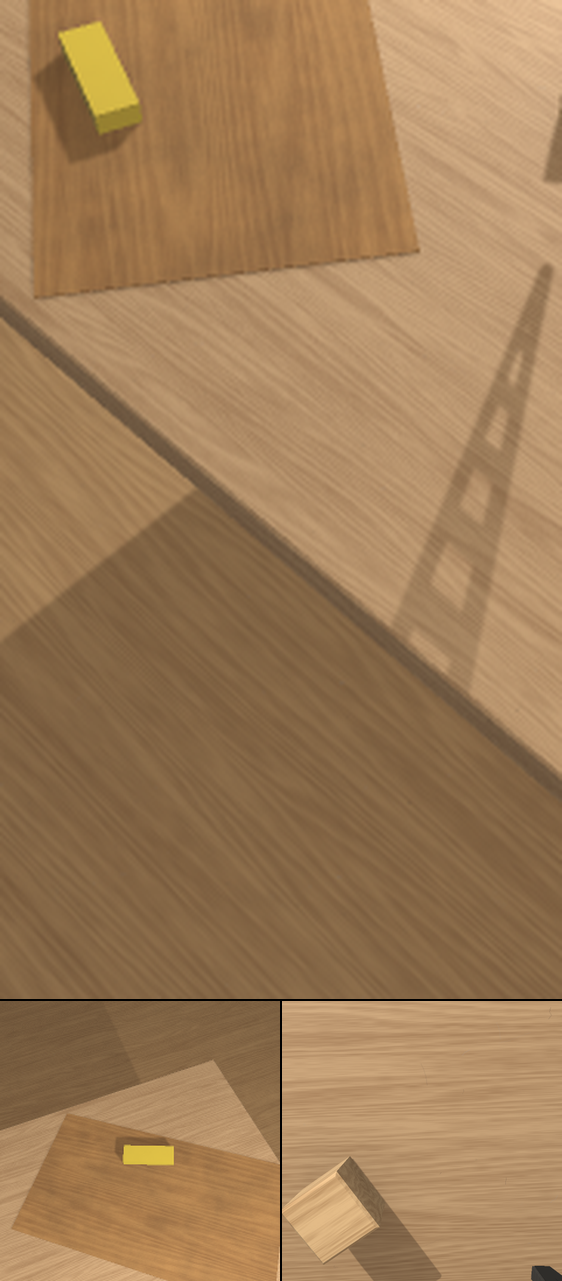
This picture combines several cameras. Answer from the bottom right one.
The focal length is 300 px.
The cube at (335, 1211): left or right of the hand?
Left, that's it.
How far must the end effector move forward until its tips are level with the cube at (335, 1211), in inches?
1.9 in.
